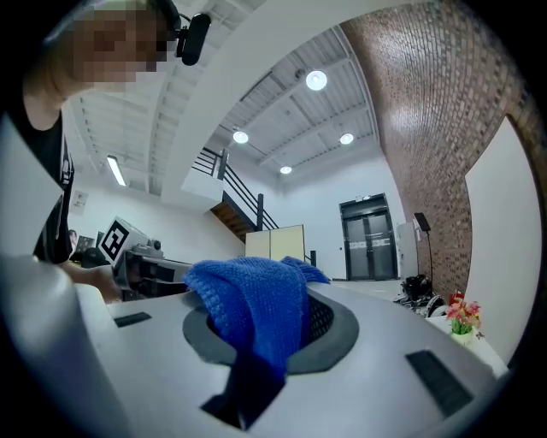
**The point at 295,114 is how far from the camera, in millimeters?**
4098 millimeters

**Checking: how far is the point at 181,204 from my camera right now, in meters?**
3.228 meters

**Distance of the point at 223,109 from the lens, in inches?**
40.0 inches

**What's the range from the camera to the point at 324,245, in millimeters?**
5253 millimeters

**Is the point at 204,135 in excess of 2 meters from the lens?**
No

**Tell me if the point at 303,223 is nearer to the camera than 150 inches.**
No

